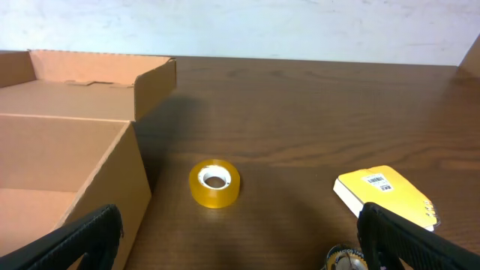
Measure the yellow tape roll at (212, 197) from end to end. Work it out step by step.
Actual span: about 5.6 cm
Opposite edges: (214, 159), (214, 208)
Apparent span = 208 - 159 = 49 px
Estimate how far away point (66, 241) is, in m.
0.067
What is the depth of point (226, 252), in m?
0.219
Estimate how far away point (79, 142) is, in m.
0.219
